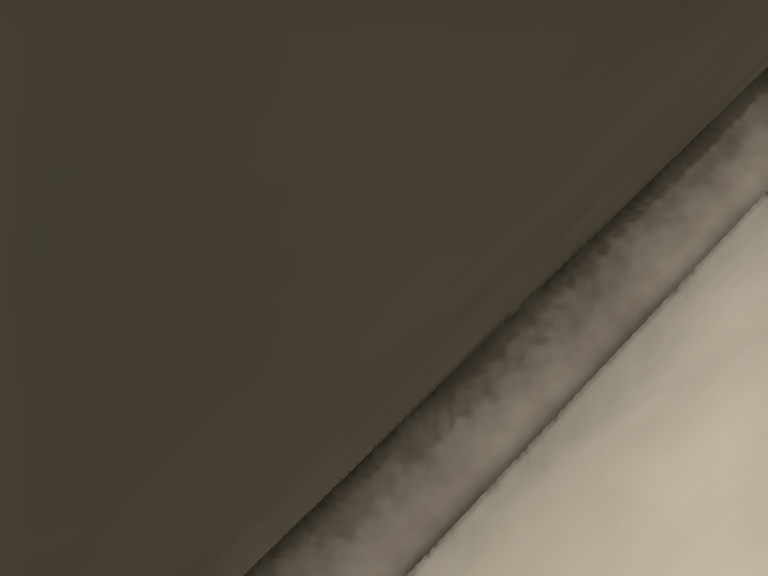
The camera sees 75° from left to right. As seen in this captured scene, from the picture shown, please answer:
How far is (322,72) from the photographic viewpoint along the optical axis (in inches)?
1.88

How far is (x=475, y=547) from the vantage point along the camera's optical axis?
702 millimetres

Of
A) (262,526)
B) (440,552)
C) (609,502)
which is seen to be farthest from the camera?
(440,552)

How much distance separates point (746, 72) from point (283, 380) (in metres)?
0.803

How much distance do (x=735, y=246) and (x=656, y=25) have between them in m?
1.009

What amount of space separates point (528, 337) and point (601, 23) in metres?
0.999

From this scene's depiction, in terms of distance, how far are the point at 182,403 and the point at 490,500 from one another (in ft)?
2.871

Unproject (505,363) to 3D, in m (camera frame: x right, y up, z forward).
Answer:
(0.249, -0.155, 1.030)

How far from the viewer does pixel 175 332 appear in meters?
0.064

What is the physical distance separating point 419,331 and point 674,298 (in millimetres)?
964

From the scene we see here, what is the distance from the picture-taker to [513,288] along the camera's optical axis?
18.62 inches

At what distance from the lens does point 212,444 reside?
11.6cm

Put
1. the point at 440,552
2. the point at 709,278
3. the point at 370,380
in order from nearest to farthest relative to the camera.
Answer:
the point at 370,380 → the point at 440,552 → the point at 709,278

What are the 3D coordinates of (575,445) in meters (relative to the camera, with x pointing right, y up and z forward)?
(0.273, -0.225, 0.717)

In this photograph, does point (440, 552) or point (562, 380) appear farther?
point (562, 380)

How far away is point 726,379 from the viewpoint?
0.485 meters

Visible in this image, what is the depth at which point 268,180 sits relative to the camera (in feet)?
0.178

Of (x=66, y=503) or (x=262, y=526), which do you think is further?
(x=262, y=526)

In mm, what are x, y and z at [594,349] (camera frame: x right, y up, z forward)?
(435, -127, 1040)

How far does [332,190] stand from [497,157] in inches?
2.26

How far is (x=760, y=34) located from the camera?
1.245 ft

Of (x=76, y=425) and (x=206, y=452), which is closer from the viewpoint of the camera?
(x=76, y=425)

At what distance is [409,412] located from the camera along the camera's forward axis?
2.985 feet
